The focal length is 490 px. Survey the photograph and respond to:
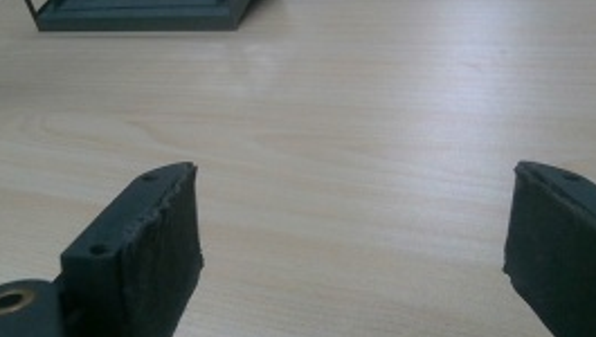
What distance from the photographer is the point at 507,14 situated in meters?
0.343

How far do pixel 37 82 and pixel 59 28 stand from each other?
0.125 m

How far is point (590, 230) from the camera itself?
0.068m

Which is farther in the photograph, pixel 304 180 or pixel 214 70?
pixel 214 70

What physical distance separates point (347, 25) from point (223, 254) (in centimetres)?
23.6

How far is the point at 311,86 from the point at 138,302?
241 millimetres

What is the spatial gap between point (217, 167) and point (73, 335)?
0.181 meters

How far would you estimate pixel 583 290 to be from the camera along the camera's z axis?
0.072 meters

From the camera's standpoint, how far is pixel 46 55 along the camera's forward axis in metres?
0.419

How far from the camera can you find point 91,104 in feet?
1.071

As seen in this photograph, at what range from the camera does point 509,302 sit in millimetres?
156

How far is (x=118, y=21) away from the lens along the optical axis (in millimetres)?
445

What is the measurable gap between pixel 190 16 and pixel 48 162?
19.4cm

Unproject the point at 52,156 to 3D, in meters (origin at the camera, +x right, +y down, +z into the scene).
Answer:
(-0.137, -0.007, 0.277)

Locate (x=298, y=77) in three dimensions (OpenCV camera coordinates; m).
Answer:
(0.000, -0.058, 0.311)

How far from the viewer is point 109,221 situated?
0.244ft

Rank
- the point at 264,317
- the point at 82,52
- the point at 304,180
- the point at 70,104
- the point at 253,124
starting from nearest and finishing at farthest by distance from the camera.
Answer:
the point at 264,317
the point at 304,180
the point at 253,124
the point at 70,104
the point at 82,52

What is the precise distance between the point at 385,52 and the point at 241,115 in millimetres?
110

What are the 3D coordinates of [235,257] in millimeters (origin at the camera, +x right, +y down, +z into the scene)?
(-24, 35, 192)

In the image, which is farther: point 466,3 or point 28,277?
point 466,3

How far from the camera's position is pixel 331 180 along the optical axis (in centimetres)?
22.1

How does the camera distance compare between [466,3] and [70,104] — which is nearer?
[70,104]

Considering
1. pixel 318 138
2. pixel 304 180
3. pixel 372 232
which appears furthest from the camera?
pixel 318 138
